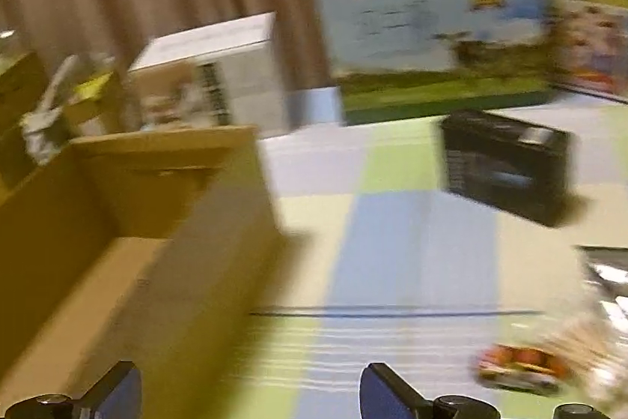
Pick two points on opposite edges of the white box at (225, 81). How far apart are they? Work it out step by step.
Real size ~ 18.5 cm
Opposite edges: (136, 95), (279, 73)
Size in pixels = sqrt((279 - 136)**2 + (95 - 73)**2) = 145 px
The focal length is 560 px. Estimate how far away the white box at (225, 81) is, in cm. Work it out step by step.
Depth = focal length * real size / size in pixels = 560 * 18.5 / 145 = 71.4 cm
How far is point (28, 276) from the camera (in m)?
0.50
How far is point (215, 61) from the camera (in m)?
0.66
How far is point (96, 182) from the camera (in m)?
0.57
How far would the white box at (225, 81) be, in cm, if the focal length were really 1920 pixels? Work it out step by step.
Depth = focal length * real size / size in pixels = 1920 * 18.5 / 145 = 245.0 cm
